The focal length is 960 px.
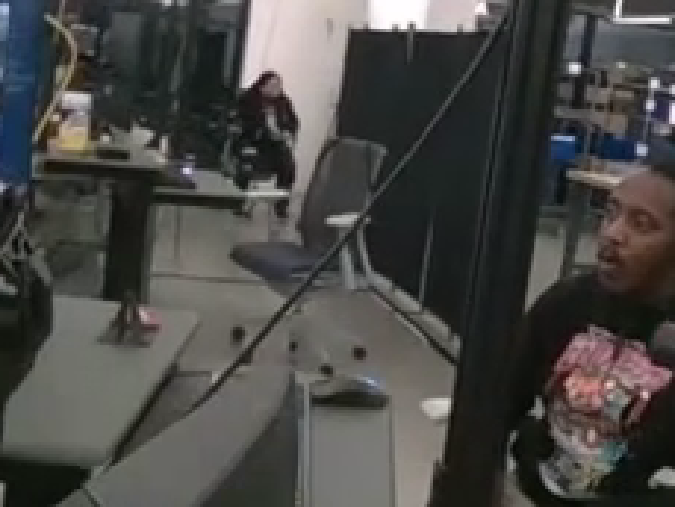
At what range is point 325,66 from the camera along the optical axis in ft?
17.48

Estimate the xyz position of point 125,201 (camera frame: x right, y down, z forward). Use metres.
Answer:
(-0.776, -0.193, 3.576)

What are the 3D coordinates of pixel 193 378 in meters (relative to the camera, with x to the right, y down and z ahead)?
(-0.213, 0.186, 1.450)

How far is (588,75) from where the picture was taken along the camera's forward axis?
5.10 m

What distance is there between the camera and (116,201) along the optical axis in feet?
11.75

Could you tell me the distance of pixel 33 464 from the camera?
1.04m

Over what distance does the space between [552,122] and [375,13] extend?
15.747ft

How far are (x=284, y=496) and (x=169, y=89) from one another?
5.11 meters

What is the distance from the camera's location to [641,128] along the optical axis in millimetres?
5098

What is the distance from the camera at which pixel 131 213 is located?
3588 millimetres

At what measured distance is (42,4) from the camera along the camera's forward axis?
1.57 m

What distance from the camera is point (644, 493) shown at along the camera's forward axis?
4.921ft

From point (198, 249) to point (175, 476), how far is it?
425.2cm

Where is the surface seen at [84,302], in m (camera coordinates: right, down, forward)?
(-0.417, 0.079, 1.613)

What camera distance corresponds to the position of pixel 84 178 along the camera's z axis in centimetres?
358.8
